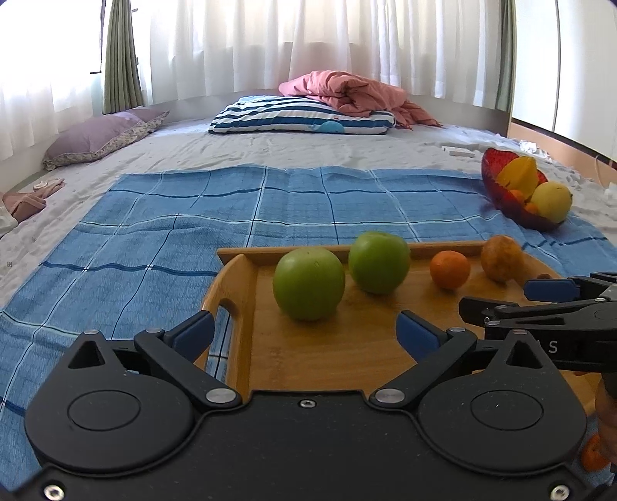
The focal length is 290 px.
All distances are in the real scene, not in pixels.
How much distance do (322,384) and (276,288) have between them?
8.3 centimetres

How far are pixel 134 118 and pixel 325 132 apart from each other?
3.067ft

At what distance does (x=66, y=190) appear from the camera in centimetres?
56.6

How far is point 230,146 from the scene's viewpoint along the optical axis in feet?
2.653

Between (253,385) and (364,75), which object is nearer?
(253,385)

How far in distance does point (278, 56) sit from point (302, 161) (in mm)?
1022

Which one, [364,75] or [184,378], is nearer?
[184,378]

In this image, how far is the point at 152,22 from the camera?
1.062m

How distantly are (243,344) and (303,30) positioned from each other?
157.2cm

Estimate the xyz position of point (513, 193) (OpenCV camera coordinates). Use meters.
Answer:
(0.365, -0.088, 0.409)

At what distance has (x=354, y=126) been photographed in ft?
3.147

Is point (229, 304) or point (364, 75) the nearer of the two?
point (229, 304)

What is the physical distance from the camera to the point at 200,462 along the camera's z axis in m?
0.039

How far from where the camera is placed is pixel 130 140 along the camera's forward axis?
41.14 inches

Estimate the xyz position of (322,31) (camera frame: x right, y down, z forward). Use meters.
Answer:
(0.083, -1.132, 1.231)

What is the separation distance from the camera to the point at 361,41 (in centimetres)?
127.4

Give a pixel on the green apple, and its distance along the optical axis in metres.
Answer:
(309, 283), 0.216 metres

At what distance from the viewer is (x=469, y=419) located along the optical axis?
46mm
